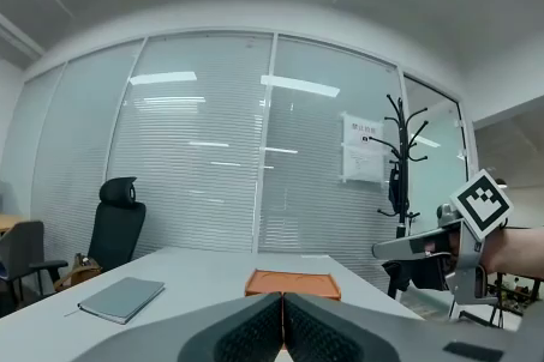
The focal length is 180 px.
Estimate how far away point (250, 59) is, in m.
1.11
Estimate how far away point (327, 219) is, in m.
1.15
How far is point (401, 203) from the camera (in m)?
0.93
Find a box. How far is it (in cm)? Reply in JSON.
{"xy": [292, 283], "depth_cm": 49.3}
